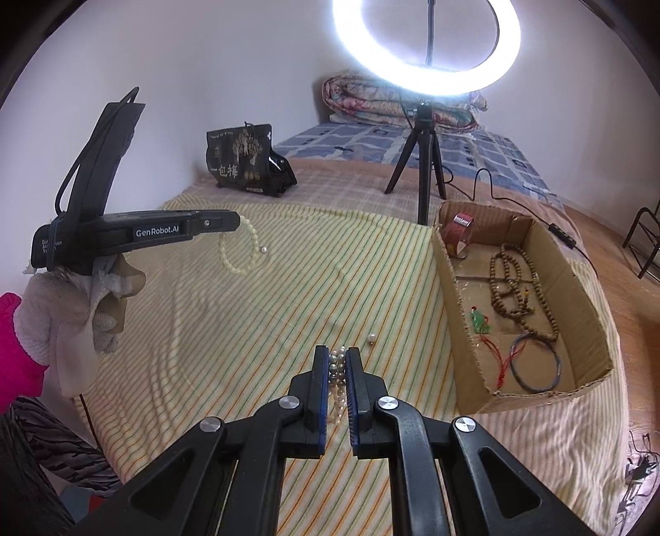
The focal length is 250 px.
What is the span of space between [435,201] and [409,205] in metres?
0.062

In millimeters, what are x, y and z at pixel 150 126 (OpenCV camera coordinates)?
(-436, -386, 401)

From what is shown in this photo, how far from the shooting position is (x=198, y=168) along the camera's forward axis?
599 mm

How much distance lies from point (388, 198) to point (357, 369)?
0.412m

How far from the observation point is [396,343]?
0.240 meters

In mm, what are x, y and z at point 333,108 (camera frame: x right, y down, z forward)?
(9, -852, 997)

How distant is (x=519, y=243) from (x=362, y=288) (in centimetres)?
26.7

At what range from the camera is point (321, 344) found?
0.817ft

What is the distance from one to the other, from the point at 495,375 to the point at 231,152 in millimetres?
603

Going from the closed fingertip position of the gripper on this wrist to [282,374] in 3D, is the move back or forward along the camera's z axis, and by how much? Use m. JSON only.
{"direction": "forward", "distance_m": 0.098}

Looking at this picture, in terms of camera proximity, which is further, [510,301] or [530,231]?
[530,231]

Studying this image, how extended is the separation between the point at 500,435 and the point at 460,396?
0.196ft

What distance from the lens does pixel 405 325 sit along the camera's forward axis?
0.828 feet

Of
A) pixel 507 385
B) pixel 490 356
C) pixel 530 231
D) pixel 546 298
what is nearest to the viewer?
pixel 507 385

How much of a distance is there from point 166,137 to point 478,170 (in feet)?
2.850

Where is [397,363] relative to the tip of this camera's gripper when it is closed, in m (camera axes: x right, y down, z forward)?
(0.060, 0.036, 0.097)

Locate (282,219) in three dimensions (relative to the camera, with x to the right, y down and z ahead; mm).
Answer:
(-83, -114, 413)

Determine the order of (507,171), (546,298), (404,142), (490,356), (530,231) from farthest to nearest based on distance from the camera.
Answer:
(404,142) → (507,171) → (530,231) → (546,298) → (490,356)

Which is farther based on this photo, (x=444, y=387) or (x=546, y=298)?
(x=546, y=298)

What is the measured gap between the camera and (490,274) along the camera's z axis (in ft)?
0.917

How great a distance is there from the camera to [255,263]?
1.121 feet

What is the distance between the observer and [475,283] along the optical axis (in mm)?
278

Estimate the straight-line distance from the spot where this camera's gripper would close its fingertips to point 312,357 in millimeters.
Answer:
119

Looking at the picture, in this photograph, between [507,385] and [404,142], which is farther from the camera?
[404,142]

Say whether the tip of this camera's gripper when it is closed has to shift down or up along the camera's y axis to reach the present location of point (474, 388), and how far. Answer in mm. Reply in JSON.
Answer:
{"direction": "down", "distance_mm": 40}

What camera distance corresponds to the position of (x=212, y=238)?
39.1cm

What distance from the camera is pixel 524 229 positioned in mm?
295
